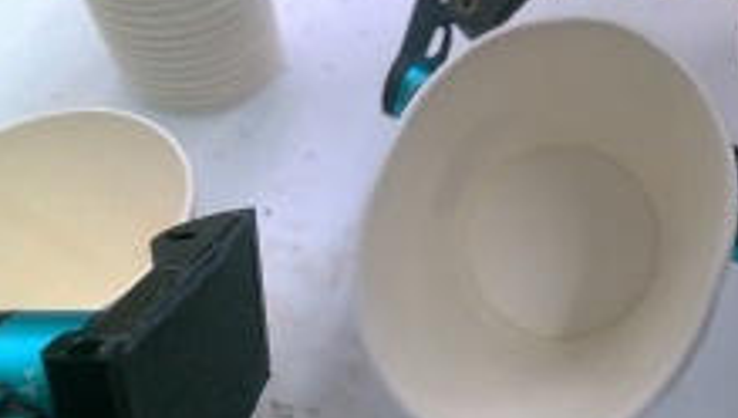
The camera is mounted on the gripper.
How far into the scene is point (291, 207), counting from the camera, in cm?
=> About 29.6cm from the camera.
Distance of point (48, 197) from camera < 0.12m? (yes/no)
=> No
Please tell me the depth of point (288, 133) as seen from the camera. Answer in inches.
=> Estimated at 12.7in.
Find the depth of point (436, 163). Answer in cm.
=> It's roughly 16.5cm from the lens.
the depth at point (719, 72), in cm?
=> The depth is 32.8cm.
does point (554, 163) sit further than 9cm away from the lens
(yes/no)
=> Yes
